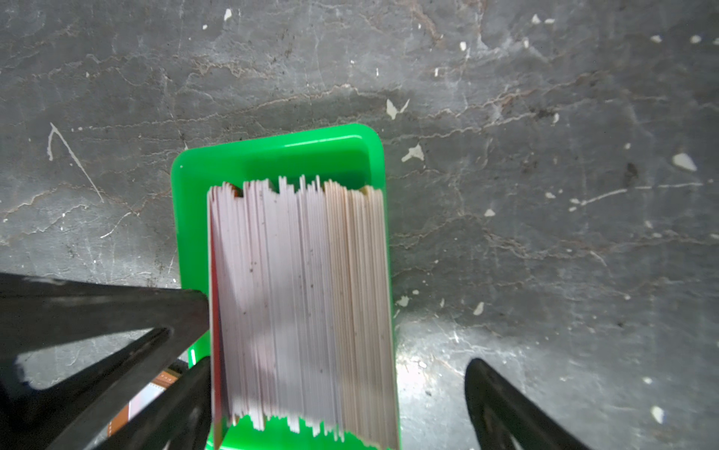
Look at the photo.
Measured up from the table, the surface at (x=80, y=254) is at 0.0 cm.
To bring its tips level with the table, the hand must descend 4.8 cm.
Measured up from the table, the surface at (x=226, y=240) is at 5.2 cm.
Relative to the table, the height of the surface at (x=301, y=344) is 5.3 cm.
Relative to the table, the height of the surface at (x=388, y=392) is 5.3 cm.
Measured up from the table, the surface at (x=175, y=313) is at 5.6 cm.
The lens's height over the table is 13.6 cm.
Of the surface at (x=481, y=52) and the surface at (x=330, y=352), the surface at (x=481, y=52) is lower.
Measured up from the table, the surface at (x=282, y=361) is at 5.3 cm.
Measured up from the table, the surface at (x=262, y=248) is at 5.2 cm.
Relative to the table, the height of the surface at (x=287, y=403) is 5.3 cm.
